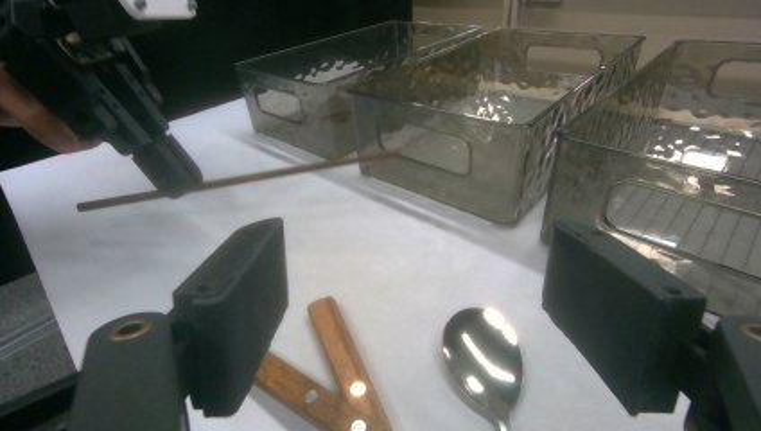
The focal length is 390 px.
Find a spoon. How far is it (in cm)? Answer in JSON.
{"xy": [481, 351], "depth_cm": 18.5}
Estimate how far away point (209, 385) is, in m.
0.068
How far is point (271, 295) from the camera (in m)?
0.089
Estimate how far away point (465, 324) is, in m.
0.196
